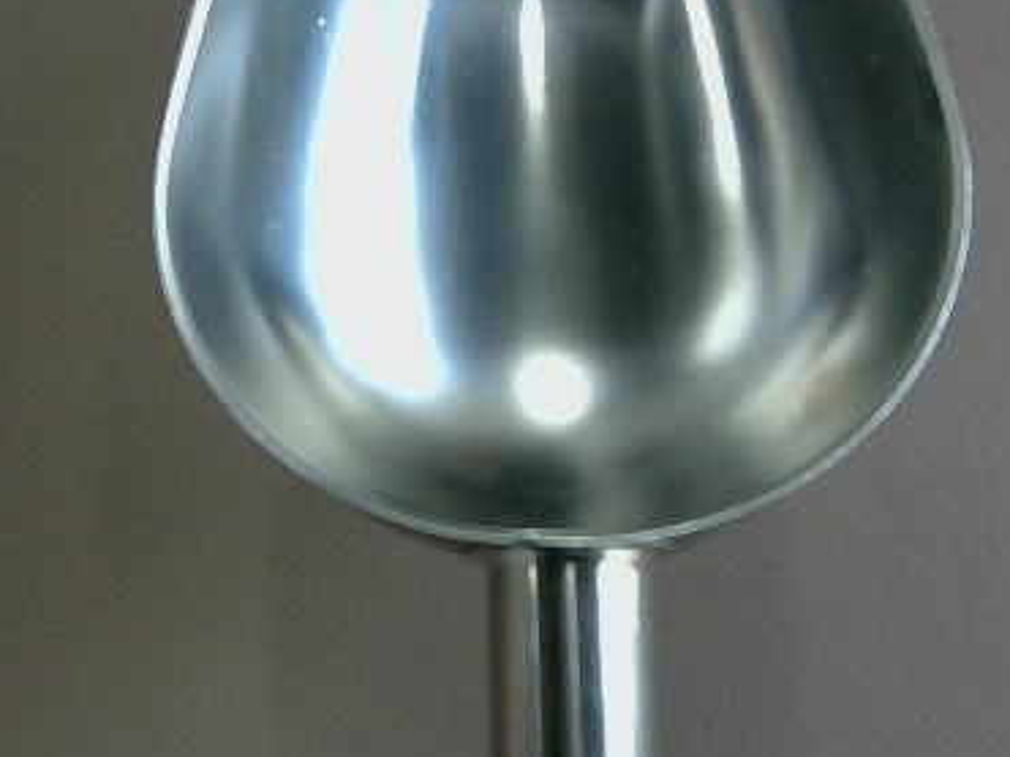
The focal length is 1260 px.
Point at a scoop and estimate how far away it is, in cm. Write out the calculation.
Position in the image: (562, 186)
Opposite edges: (175, 315), (943, 315)
Size in the image = 943 − 175 = 768 px
Actual size ≈ 8.5 cm
Depth = focal length × actual size / size in the image = 1260 × 8.5 / 768 = 13.9 cm
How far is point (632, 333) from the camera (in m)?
0.146
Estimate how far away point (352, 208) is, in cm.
14.7
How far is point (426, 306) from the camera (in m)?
0.145
